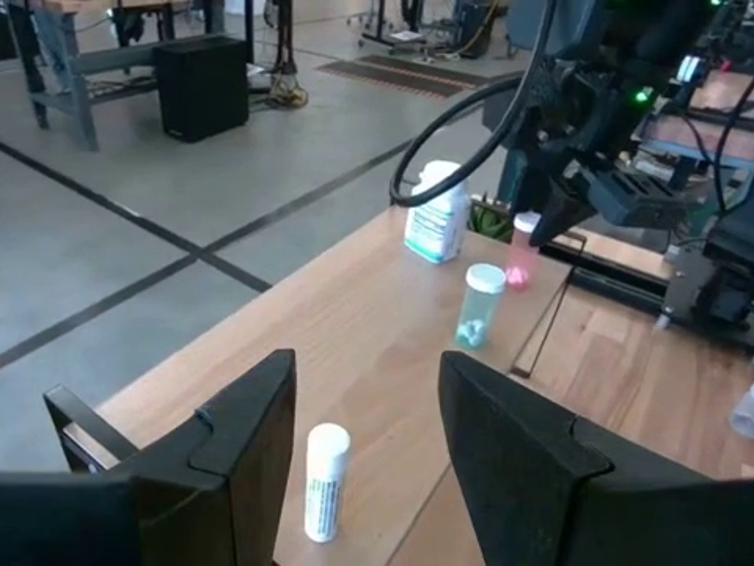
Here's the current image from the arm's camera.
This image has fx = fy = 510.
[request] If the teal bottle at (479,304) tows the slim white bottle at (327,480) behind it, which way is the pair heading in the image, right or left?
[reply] right
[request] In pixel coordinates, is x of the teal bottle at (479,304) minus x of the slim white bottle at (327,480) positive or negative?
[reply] positive
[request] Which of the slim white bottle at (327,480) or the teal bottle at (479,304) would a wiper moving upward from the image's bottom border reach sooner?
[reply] the slim white bottle
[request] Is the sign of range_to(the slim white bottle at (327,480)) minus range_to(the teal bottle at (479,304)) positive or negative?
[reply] negative
